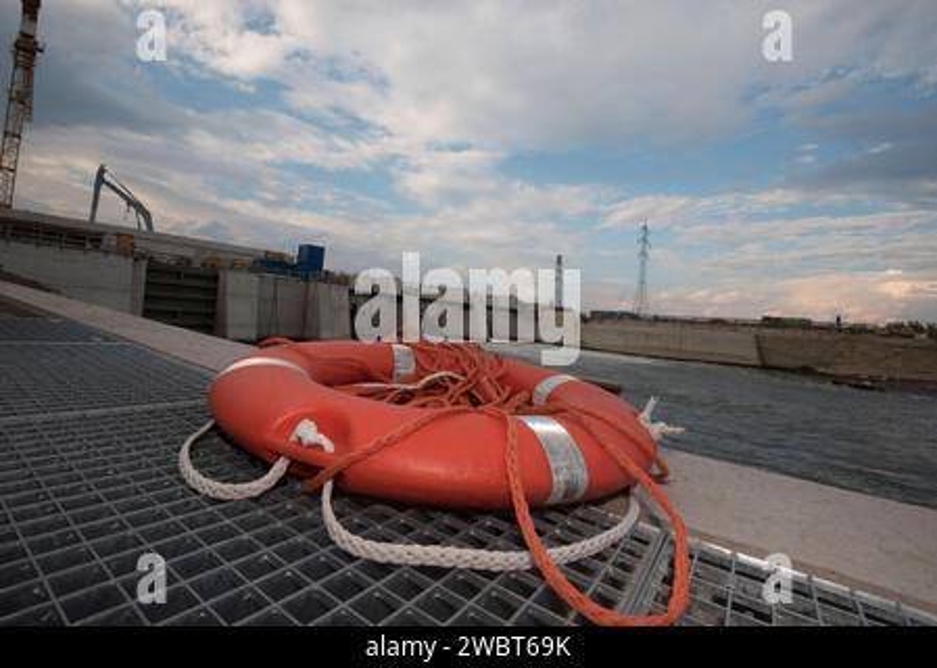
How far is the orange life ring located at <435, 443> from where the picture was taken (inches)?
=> 29.5 inches
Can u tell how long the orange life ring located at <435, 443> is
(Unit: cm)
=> 68.0 centimetres
